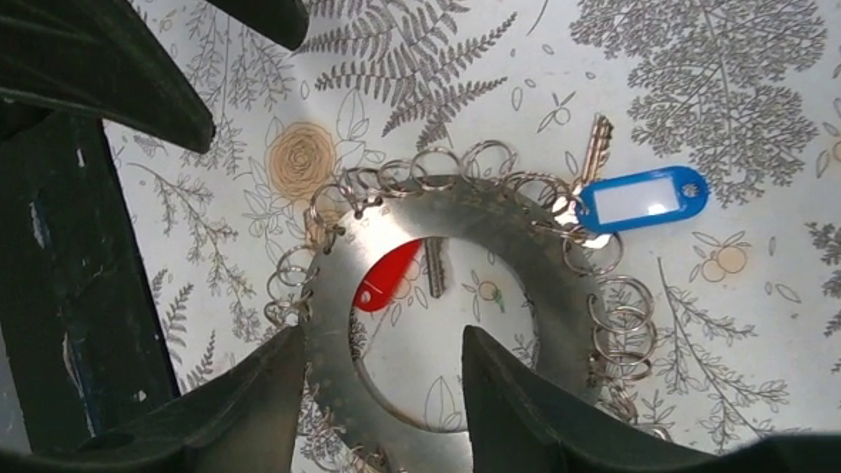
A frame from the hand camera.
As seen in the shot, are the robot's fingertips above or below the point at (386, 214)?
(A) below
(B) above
A
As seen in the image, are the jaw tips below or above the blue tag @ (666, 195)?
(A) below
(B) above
A
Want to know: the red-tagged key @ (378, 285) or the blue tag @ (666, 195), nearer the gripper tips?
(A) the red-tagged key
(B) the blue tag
A
